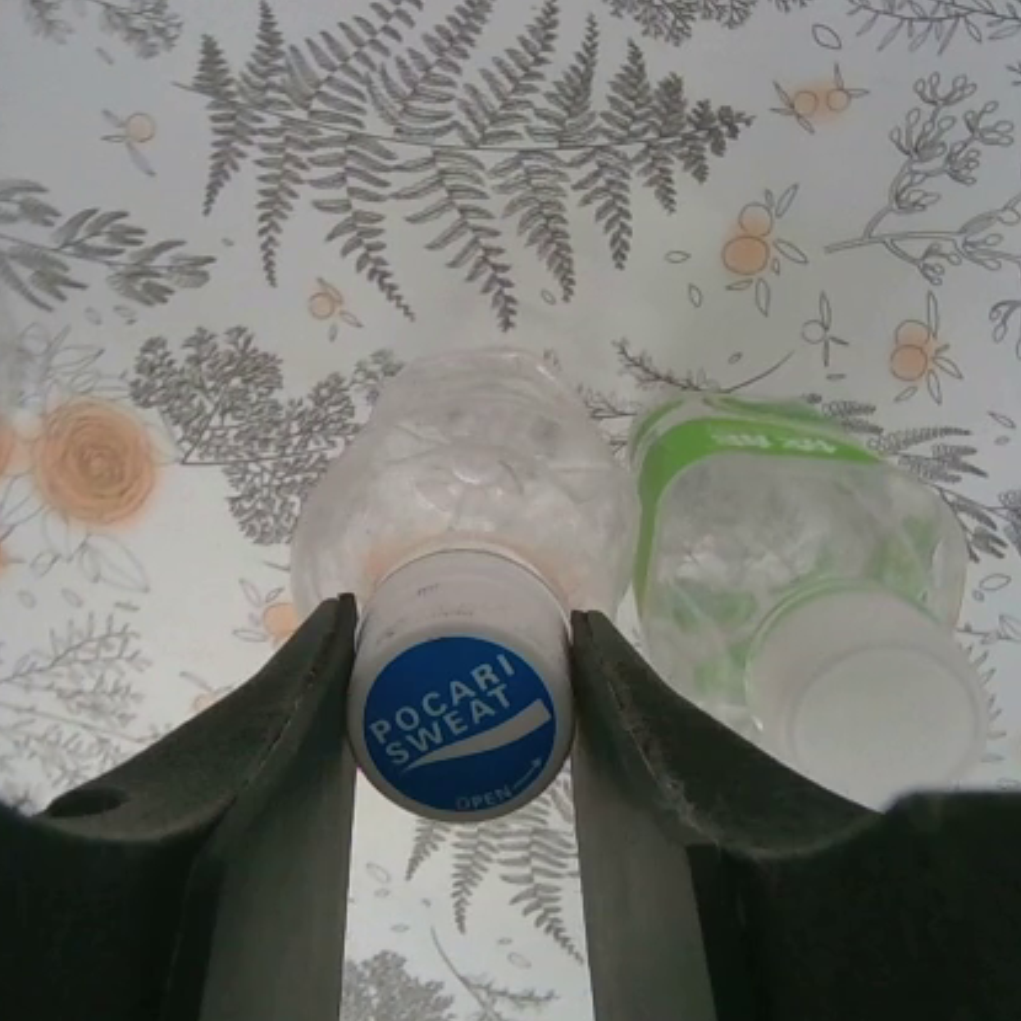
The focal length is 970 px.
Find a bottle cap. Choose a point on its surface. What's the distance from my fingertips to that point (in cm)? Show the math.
Where the fingertips would meet: pixel (468, 625), depth ≈ 14.9 cm
Bottle cap: pixel (458, 722), depth ≈ 12.2 cm
Ahead = object depth - fingertip depth = 12.2 - 14.9 = -2.7 cm
Right of the fingertips ≈ -0.1 cm
Down from the fingertips ≈ 0.9 cm
Total distance = √(ahead² + right² + down²) = √((-2.7)² + (-0.1)² + 0.9²) = 2.8 cm
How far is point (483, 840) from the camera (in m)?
0.332
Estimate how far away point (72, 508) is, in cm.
31.3
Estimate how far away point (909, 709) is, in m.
0.142
